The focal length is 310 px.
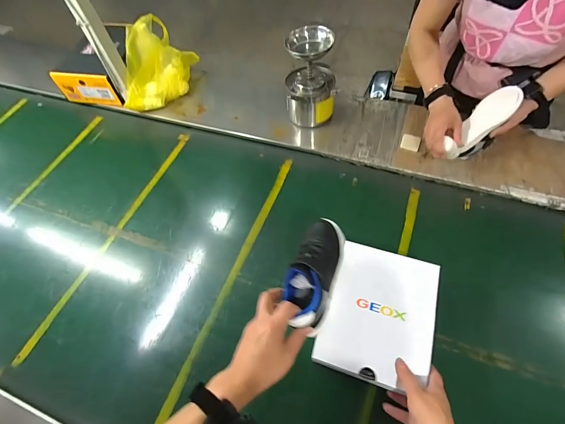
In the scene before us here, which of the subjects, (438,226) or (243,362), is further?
(438,226)

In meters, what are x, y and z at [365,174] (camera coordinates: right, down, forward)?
(0.224, -0.102, 0.837)

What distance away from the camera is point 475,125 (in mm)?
747

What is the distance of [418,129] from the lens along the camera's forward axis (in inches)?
34.80

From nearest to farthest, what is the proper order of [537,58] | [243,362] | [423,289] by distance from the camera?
1. [243,362]
2. [423,289]
3. [537,58]

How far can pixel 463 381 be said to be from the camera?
1.917ft

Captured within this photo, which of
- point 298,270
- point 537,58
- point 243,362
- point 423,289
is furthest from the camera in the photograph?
point 537,58

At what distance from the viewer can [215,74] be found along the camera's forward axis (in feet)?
3.455

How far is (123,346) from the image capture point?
26.51 inches

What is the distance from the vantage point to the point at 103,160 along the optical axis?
0.995 meters

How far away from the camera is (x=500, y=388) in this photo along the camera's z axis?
566 millimetres

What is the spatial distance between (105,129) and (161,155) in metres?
0.210

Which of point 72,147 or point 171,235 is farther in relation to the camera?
point 72,147

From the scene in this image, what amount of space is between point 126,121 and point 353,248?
844mm

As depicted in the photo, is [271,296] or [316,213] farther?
[316,213]

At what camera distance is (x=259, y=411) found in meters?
0.608

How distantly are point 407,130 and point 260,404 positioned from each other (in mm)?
782

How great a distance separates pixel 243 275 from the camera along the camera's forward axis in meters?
0.701

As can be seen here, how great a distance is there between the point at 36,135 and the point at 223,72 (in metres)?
0.769

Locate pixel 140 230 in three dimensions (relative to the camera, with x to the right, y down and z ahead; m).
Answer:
(-0.367, 0.048, 0.807)

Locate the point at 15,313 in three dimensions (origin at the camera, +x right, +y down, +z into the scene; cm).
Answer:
(-65.9, 25.0, 77.6)

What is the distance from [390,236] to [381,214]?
0.065 metres

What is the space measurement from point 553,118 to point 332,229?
2.044m
